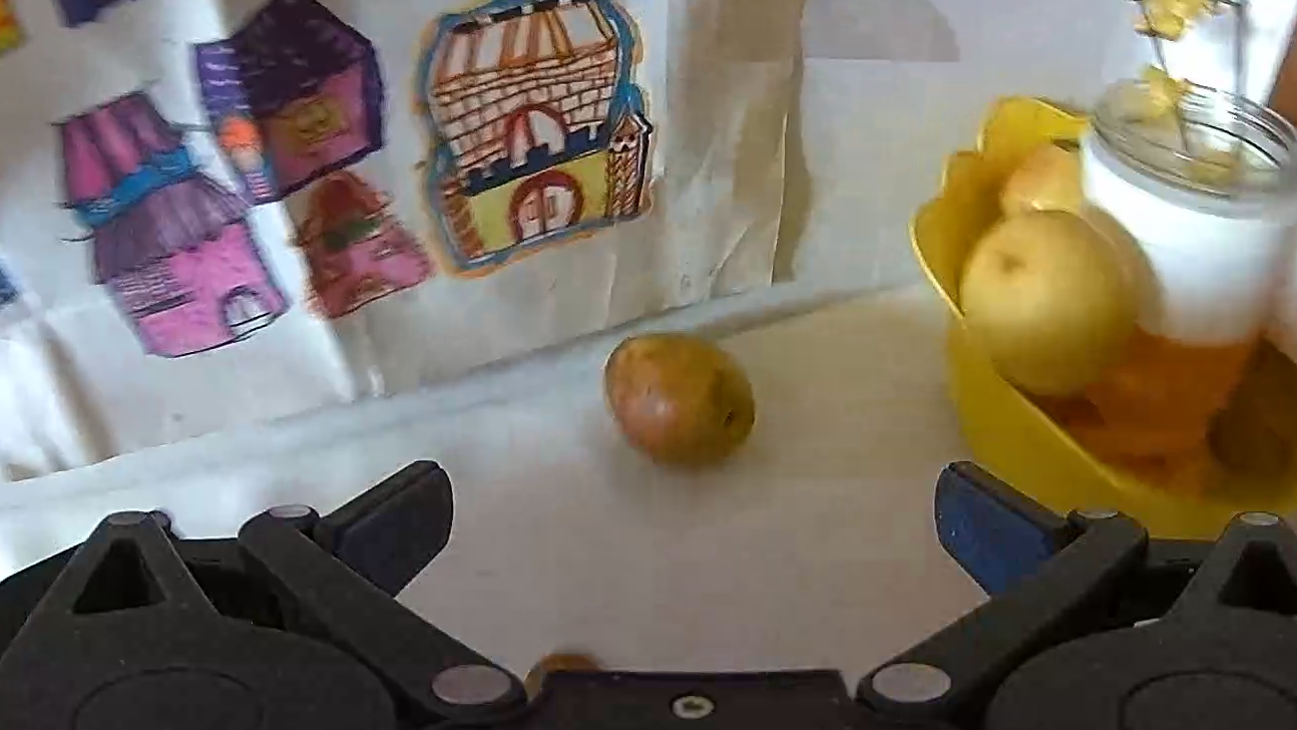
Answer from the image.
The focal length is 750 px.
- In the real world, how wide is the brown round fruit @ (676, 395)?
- 2.2 in
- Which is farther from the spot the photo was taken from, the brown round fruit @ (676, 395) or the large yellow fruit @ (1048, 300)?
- the brown round fruit
